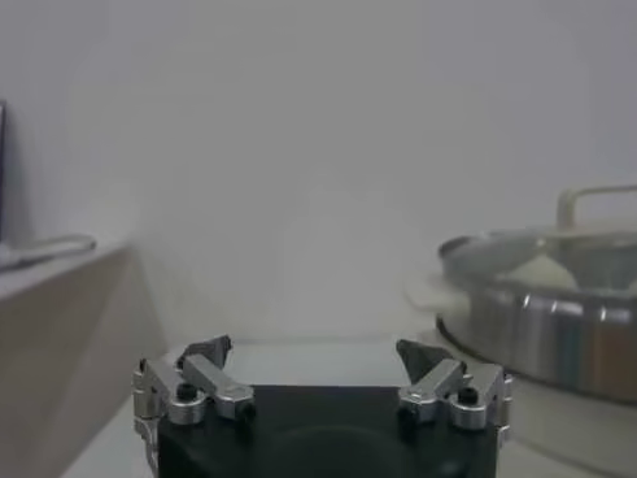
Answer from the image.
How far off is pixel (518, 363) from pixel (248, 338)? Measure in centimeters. I get 53.7 centimeters.
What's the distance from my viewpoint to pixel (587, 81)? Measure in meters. That's 0.701 meters.
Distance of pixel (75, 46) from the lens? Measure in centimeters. Pixel (75, 46) sits about 74.4 centimeters away.
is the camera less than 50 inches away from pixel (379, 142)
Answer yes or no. yes
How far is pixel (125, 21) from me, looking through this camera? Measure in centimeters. I'd say 73.6 centimeters.
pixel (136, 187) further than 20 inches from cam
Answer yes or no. yes
